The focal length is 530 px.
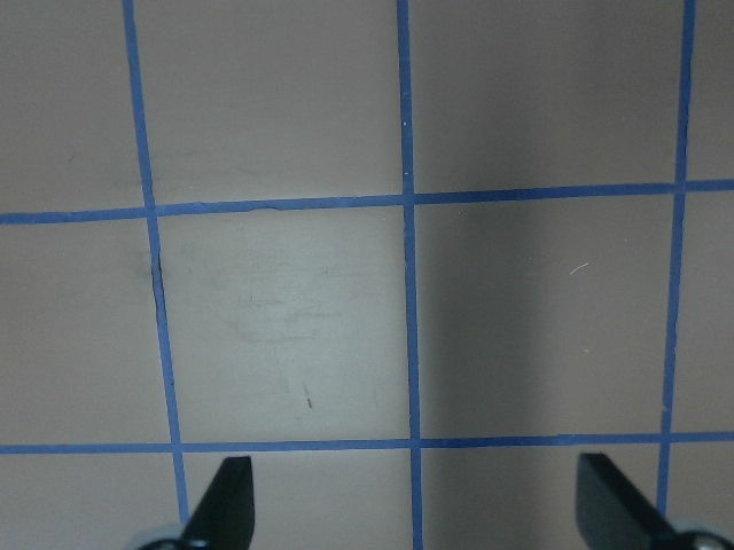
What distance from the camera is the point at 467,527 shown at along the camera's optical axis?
1.760ft

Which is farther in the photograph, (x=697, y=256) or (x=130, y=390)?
(x=130, y=390)

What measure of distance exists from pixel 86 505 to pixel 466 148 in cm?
52.8

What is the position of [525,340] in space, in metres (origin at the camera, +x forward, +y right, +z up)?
(0.501, 0.145, -0.063)

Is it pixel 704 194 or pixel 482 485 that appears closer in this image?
pixel 704 194

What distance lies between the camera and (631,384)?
1.650 ft

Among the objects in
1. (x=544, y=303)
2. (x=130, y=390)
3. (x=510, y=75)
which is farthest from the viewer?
(x=130, y=390)

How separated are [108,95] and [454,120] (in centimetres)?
31.3

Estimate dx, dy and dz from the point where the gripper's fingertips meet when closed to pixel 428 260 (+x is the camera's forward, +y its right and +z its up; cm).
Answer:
(33.1, 4.0, 7.1)

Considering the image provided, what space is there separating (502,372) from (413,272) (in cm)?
13.0

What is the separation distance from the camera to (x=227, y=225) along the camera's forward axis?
49.5 centimetres

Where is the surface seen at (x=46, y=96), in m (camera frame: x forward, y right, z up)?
(0.482, -0.297, 0.162)

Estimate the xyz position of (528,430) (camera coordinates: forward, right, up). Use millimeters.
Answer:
(516, 152, -152)

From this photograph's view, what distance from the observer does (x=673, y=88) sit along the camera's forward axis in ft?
1.497

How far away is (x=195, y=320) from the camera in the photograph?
0.512m

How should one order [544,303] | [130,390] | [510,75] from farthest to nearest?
1. [130,390]
2. [544,303]
3. [510,75]

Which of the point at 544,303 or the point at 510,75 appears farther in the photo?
the point at 544,303

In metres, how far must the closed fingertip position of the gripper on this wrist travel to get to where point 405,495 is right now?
0.408

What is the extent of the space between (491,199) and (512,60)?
12.1 cm

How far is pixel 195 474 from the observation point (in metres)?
0.540

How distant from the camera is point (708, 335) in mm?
492

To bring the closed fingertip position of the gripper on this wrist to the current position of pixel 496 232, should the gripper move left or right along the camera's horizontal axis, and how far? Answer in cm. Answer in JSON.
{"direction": "right", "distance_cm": 10.1}

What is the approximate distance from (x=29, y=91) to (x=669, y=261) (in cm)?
60.4

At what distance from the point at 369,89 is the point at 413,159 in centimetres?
7.2

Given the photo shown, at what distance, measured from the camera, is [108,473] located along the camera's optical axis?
54.5 centimetres

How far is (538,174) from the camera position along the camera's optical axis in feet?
1.555

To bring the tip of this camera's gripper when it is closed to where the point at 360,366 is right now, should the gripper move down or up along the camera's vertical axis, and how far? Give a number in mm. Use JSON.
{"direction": "down", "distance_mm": 31}
